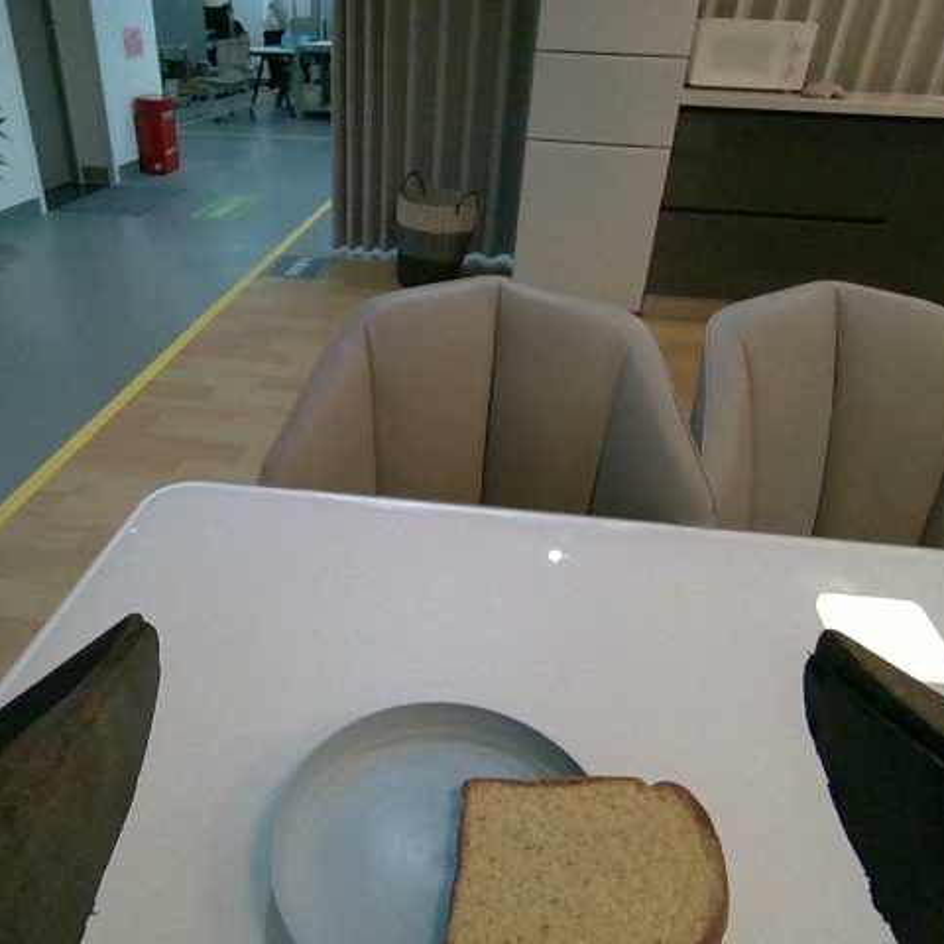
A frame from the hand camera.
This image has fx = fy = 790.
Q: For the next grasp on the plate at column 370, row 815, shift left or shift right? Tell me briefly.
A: Left, judging by the image.
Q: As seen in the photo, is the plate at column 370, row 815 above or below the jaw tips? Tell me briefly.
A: The plate at column 370, row 815 appears below the jaw tips in the photo.
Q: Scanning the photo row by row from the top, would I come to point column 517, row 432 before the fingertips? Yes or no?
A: Yes.
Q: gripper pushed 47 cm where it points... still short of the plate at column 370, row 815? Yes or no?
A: no
